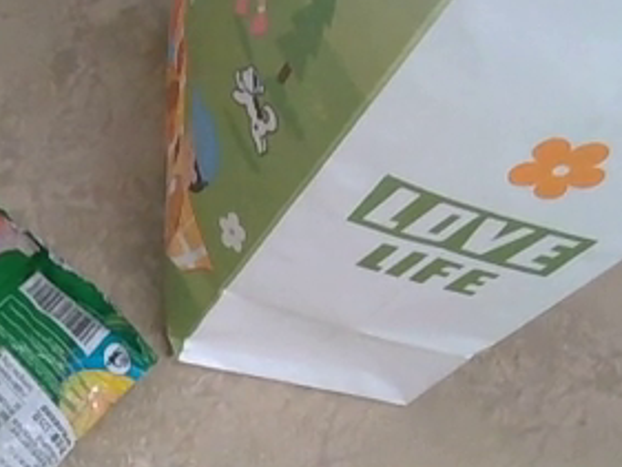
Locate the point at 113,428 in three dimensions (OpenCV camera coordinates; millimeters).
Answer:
(-75, 74, 320)

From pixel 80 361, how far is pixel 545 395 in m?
0.232

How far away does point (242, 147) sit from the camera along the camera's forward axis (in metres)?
0.291

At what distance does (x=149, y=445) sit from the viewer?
0.323 m

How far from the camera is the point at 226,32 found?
1.006 feet

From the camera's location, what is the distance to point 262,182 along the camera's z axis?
281mm

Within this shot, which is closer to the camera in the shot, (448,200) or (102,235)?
(448,200)

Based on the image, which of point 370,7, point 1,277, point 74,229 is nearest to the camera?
point 370,7

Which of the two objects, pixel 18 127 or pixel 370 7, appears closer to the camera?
pixel 370 7

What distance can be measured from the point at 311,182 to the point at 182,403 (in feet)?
0.408

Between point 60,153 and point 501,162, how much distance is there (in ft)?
0.671

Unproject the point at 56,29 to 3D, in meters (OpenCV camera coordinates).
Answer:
(-0.121, -0.097, 0.410)

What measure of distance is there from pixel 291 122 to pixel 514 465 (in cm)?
21.5

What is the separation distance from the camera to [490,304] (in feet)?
1.032

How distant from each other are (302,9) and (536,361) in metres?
0.245

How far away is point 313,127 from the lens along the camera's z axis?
25.6 cm

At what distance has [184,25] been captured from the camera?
0.357 m

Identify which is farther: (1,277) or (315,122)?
(1,277)

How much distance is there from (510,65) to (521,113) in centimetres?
1.6

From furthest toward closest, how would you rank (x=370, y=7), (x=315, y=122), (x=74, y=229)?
(x=74, y=229), (x=315, y=122), (x=370, y=7)

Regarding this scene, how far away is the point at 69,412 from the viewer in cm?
29.6

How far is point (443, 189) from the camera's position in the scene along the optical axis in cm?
25.9

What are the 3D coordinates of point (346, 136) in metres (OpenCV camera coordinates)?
(0.009, -0.026, 0.245)
